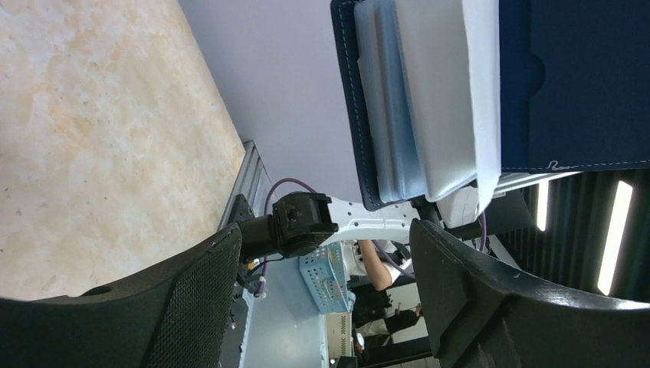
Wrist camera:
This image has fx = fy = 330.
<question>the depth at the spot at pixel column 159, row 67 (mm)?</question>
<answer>About 437 millimeters</answer>
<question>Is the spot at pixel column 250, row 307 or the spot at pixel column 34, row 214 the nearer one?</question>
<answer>The spot at pixel column 34, row 214</answer>
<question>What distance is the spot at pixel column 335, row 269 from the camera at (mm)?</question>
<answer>About 1050 millimeters</answer>
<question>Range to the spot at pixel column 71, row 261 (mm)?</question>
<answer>About 236 millimeters</answer>
